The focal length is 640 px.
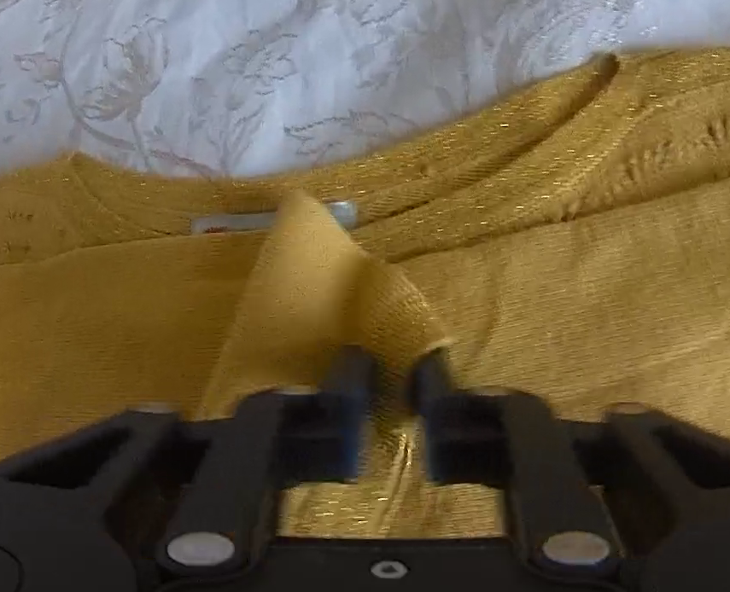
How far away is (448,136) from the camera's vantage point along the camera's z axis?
0.178 meters

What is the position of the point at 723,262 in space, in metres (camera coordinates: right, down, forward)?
(0.087, -0.006, 0.138)

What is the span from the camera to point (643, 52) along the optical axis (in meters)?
0.158

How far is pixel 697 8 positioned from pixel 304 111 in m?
0.131

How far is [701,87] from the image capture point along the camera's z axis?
0.488 ft

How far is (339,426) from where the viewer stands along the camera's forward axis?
0.341 ft

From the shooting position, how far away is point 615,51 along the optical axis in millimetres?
163

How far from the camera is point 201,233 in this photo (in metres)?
0.208

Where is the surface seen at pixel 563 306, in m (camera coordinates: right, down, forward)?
(0.049, 0.003, 0.152)

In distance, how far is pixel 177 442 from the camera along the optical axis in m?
0.088

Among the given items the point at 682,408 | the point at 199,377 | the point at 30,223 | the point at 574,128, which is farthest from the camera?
the point at 30,223

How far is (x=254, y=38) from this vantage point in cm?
22.3

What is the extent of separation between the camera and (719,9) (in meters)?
0.152

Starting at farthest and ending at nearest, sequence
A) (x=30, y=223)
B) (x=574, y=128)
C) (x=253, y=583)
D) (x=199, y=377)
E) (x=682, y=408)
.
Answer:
(x=30, y=223), (x=199, y=377), (x=574, y=128), (x=682, y=408), (x=253, y=583)

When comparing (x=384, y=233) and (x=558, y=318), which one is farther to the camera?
(x=384, y=233)

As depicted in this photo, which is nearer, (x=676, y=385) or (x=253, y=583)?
(x=253, y=583)

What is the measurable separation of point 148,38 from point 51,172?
2.84 inches

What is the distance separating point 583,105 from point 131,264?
0.158 meters

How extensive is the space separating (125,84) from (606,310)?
211 millimetres

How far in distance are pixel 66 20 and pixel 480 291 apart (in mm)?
262

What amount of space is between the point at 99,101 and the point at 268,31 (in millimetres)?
87

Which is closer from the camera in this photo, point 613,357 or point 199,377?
point 613,357

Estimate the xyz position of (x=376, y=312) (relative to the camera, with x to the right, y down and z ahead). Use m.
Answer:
(0.003, 0.004, 0.145)
